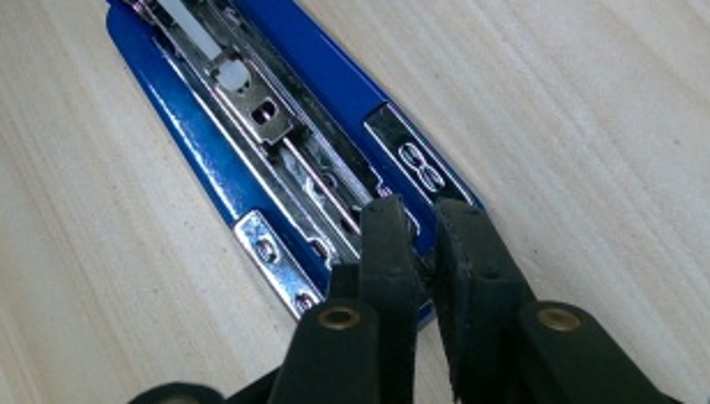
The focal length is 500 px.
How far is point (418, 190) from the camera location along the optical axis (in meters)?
0.116

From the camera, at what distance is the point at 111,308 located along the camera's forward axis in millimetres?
150

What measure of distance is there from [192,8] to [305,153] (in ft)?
0.162

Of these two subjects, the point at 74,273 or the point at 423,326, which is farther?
the point at 74,273

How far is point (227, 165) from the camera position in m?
0.142

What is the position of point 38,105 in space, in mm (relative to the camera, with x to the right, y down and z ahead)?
(-104, -32, 168)

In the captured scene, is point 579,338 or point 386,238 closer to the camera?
point 579,338

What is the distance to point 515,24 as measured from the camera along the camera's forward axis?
145 mm

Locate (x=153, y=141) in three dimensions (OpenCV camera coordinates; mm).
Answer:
(-62, -19, 158)

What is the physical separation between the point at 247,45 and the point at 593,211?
0.104 meters

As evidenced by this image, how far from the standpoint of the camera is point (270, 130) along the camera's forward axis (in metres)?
0.136

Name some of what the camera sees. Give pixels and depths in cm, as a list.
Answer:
- channel (333, 181): 13.3 cm

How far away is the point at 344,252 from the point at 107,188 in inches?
3.37

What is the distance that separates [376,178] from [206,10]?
67 mm

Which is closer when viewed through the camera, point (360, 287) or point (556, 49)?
point (360, 287)

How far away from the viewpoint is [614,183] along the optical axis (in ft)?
0.432

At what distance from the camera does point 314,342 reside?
0.209 ft

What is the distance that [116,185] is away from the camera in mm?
158
